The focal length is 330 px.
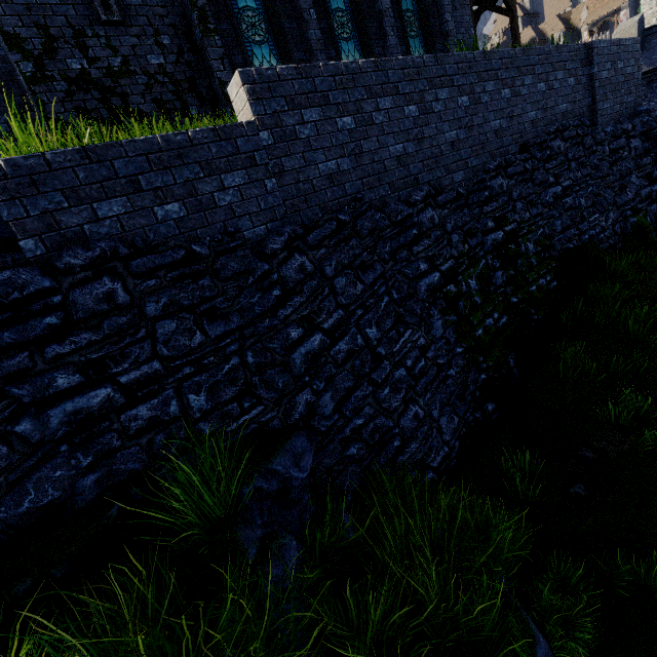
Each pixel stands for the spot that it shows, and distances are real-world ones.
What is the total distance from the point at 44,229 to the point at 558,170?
10354 millimetres

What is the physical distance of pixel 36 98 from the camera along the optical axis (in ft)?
21.7

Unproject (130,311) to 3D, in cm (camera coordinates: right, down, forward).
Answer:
(-226, -19, 375)

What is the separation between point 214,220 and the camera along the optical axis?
4.29 metres

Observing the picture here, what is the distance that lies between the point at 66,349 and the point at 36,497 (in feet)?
4.74

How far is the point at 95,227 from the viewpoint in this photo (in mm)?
3650

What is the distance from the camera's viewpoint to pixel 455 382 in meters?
6.10

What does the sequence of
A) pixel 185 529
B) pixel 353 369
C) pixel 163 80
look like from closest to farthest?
pixel 185 529 → pixel 353 369 → pixel 163 80

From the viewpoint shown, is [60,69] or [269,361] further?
[60,69]

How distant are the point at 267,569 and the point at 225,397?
1.96 m

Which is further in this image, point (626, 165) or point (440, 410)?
point (626, 165)

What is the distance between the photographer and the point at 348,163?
525cm

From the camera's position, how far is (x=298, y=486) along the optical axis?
396 cm

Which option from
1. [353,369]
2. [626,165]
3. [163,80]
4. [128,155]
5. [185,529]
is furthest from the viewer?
[626,165]

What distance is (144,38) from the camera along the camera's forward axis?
745cm

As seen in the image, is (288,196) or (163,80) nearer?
(288,196)

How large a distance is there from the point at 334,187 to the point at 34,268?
3933 mm

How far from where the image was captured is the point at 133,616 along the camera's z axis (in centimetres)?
219

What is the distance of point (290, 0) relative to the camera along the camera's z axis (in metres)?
8.86

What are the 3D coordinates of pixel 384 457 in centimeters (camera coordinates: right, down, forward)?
(80, 185, 472)

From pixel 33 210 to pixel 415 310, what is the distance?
5.23m

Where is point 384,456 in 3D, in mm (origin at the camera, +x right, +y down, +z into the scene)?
(888, 2029, 5215)

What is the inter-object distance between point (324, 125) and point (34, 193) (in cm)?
377
